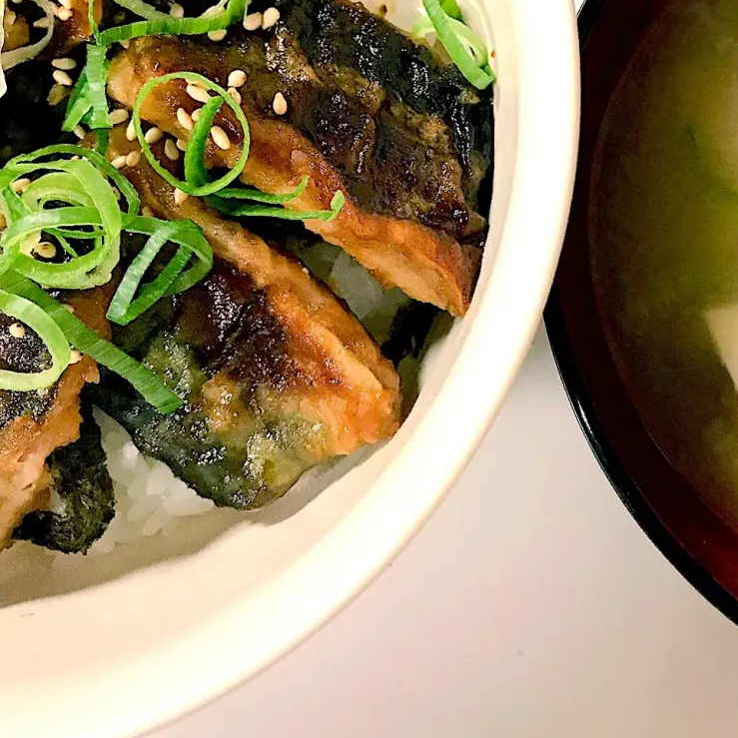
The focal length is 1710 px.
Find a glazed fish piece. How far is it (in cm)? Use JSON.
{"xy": [347, 133], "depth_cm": 21.9}
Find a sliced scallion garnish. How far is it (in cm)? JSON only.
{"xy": [197, 136], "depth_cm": 20.7}
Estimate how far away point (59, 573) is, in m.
0.229
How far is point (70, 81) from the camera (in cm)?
21.5
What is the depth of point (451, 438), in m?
0.194
